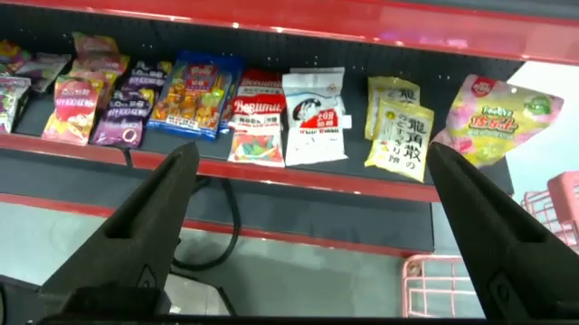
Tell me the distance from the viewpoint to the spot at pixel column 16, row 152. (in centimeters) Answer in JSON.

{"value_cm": 111.8}

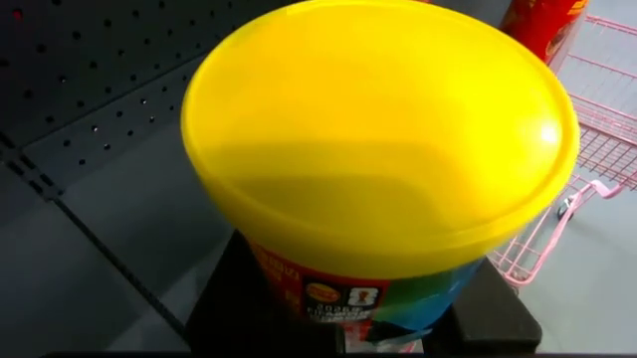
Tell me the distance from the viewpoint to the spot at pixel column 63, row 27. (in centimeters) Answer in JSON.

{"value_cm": 24.4}

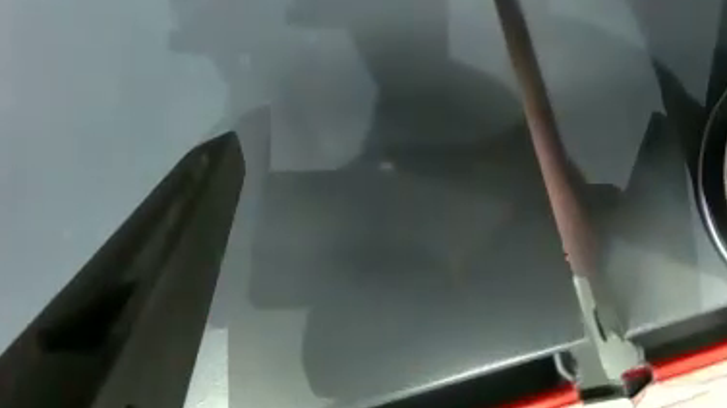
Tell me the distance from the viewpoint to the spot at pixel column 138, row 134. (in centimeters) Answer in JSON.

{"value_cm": 15.2}

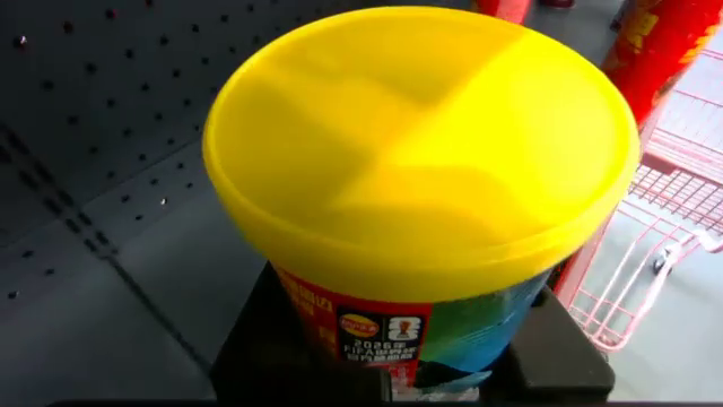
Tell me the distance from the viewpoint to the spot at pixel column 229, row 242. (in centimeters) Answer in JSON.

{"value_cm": 31.5}

